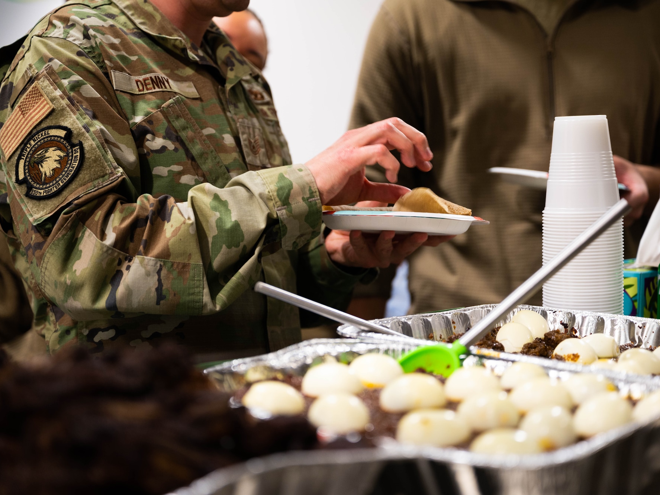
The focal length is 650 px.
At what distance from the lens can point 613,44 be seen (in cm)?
185

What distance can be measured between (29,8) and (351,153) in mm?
3374

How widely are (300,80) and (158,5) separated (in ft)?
8.09

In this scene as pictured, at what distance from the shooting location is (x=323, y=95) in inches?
148

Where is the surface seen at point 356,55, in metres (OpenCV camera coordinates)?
(0.15, -1.10, 3.70)

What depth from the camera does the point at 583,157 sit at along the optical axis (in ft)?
3.54

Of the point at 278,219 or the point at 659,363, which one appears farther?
the point at 278,219

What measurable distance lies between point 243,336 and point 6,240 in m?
0.49

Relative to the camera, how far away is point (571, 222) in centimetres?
107

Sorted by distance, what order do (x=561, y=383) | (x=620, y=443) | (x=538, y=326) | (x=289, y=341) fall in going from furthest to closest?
1. (x=289, y=341)
2. (x=538, y=326)
3. (x=561, y=383)
4. (x=620, y=443)

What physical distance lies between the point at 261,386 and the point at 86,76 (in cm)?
72

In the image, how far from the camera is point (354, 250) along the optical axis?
1.39 metres

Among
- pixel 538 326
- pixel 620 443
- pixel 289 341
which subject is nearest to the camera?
pixel 620 443

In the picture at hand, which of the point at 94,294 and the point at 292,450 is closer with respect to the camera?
the point at 292,450

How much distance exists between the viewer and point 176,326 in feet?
3.90

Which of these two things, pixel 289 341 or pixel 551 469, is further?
pixel 289 341

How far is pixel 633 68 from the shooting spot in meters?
1.85

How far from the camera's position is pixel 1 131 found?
109cm

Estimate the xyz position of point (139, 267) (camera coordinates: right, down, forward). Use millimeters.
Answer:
(-294, 31, 1008)

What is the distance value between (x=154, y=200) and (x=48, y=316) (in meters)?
0.37

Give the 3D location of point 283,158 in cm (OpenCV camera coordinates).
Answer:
(-11, -21, 153)

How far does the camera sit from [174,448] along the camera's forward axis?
0.40 metres

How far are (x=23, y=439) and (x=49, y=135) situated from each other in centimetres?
72
